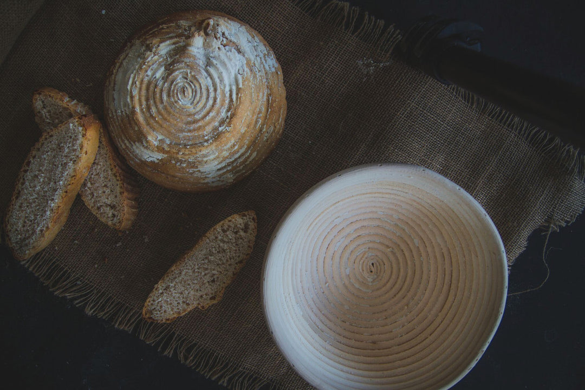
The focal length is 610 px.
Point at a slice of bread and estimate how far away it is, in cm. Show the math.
Location: (50, 184)
Edge pixels: (14, 257), (86, 115)
Size in the image = √((86 − 14)² + (257 − 115)²) = 159 px
Physical size ≈ 16.2 cm
Depth = focal length × physical size ÷ size in the image = 610 × 16.2 ÷ 159 = 62.2 cm
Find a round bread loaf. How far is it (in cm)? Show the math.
Location: (196, 102)
Edge pixels: (122, 154), (270, 49)
Size in the image = √((270 − 122)² + (154 − 49)²) = 181 px
Physical size ≈ 17.2 cm
Depth = focal length × physical size ÷ size in the image = 610 × 17.2 ÷ 181 = 58.0 cm
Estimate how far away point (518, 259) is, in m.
0.68
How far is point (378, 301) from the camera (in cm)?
59.9
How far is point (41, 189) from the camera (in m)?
0.62
